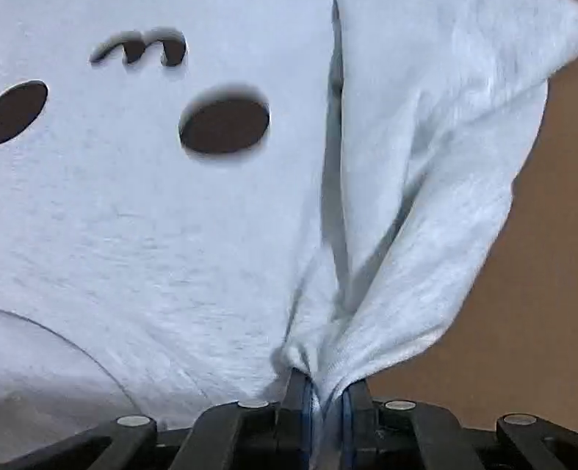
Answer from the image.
How far into the scene is point (x=497, y=76), counting from the camera (m)? Roughly 0.220 meters
what is distance of point (x=256, y=414) to the camera
Answer in m. Roughly 0.101 meters
Please report the distance between the lens and point (x=54, y=270). Answer in m. Roughly 0.191 meters
From this vantage point, how far off is point (x=1, y=286) (m)? Roughly 0.188 meters
Please compute the straight-line distance between point (x=0, y=166) and point (x=1, y=286). Answer in m. Roughly 0.070 meters
Give me the range from the camera to point (x=11, y=211). Answer in m. Roughly 0.212 meters
Tell me how far into the scene point (x=460, y=74) sits, measured from the camera. Answer in m. Roughly 0.217 meters
